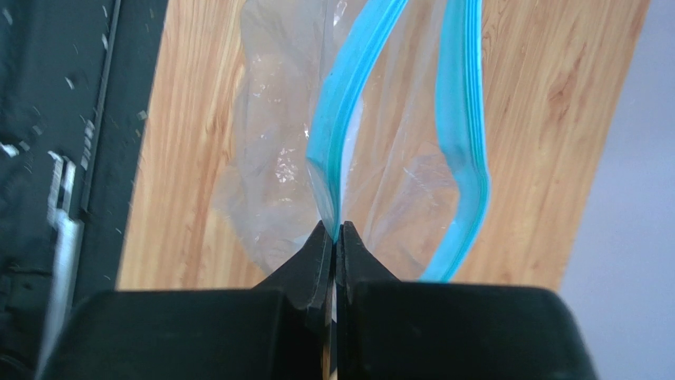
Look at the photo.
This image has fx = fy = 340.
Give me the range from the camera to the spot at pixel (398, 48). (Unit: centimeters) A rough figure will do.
Its depth is about 40 cm.
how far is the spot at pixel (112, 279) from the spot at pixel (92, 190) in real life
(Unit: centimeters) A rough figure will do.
My estimate is 9 cm.
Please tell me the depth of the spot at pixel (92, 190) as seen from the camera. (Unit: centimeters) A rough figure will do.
31 cm from the camera.
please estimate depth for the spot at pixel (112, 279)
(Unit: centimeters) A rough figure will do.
Roughly 33 cm.
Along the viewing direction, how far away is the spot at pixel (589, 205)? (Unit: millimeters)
It's about 608 mm away.
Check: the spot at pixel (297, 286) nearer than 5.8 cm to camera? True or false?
false
